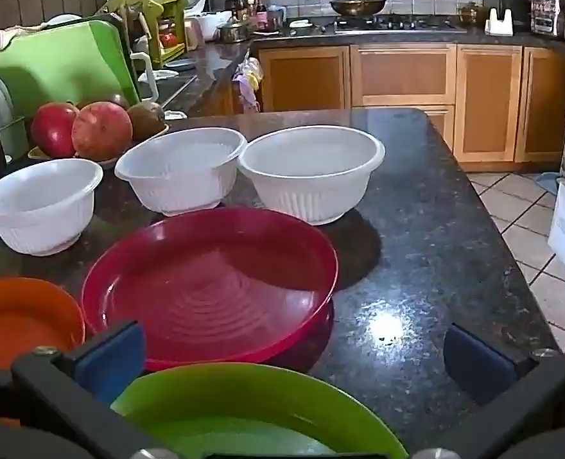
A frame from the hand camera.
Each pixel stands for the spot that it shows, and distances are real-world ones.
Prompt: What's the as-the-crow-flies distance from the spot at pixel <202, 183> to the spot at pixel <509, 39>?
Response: About 247cm

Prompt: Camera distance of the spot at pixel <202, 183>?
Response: About 41cm

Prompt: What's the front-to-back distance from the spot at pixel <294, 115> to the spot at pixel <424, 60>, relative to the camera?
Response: About 171cm

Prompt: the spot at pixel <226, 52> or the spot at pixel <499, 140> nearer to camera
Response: The spot at pixel <226, 52>

